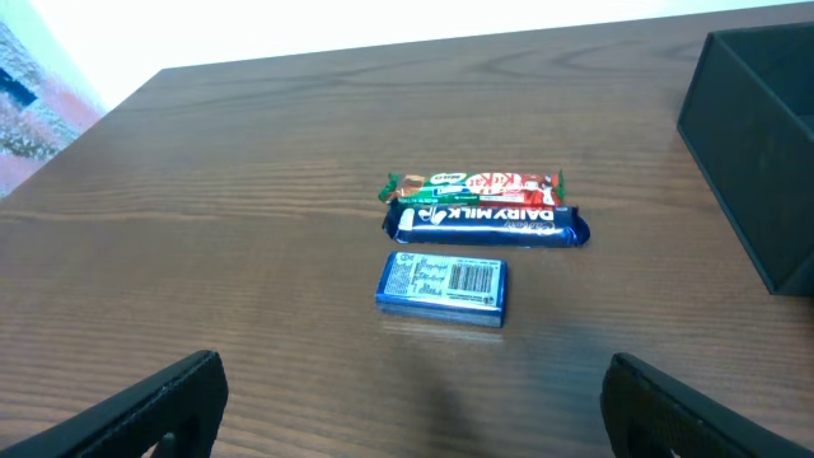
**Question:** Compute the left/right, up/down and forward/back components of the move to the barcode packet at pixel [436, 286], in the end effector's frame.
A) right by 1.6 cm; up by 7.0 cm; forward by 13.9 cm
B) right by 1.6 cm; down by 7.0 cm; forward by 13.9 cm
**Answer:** B

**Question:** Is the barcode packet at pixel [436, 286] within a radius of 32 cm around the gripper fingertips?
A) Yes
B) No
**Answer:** A

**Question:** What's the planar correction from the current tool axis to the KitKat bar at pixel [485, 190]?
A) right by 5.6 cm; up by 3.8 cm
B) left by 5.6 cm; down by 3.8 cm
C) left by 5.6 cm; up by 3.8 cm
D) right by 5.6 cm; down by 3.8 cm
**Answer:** D

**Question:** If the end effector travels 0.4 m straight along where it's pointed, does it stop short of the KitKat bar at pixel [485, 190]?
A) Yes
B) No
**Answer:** B

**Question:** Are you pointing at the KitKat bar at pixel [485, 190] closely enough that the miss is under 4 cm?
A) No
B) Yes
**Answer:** A

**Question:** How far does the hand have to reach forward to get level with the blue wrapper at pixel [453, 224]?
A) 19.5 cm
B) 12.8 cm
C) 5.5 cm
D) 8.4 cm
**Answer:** A

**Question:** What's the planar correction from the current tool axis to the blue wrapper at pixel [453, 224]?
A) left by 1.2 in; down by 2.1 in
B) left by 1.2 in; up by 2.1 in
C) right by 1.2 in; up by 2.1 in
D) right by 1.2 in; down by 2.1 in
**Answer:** D

